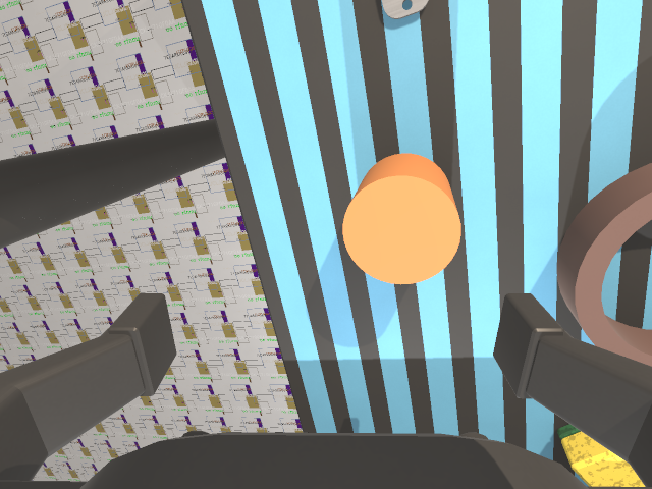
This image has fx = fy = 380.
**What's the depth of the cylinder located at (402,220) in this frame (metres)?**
The cylinder located at (402,220) sits about 0.146 metres away.

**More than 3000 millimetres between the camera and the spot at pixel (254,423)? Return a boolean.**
False

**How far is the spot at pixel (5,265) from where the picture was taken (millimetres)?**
1370 millimetres.

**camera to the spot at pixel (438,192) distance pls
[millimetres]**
Roughly 139 millimetres from the viewpoint.

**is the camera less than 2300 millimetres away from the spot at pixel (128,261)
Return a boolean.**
True

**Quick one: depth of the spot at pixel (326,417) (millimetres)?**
About 258 millimetres.

